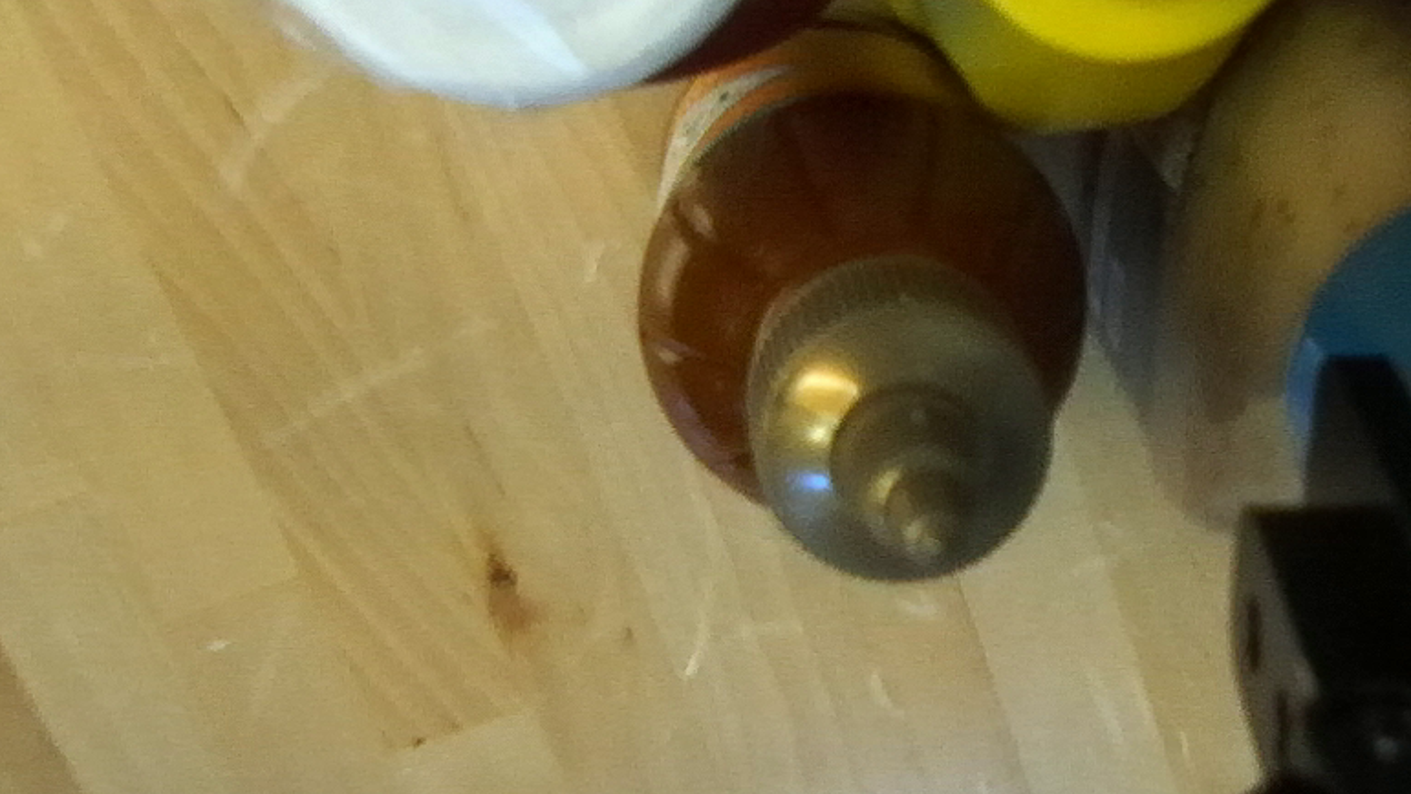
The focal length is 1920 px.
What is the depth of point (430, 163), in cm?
32.9
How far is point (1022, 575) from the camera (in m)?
0.37
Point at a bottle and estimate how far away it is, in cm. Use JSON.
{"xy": [862, 293], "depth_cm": 19.9}
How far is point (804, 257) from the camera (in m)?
0.22
